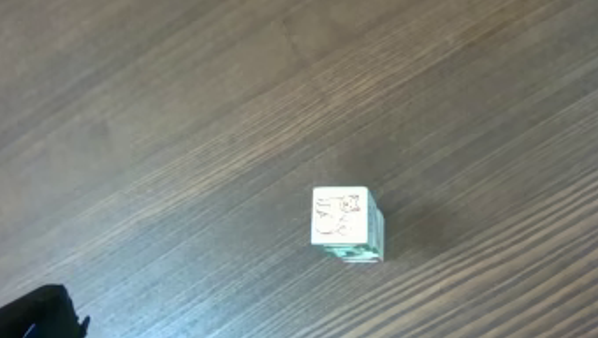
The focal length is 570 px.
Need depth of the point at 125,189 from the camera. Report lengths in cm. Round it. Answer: 45
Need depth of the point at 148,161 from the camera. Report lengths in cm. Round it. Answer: 45
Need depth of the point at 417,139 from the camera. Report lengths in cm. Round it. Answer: 40
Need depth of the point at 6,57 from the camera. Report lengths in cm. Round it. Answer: 52
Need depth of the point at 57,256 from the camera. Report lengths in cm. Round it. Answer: 45
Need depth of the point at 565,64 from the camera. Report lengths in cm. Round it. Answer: 38
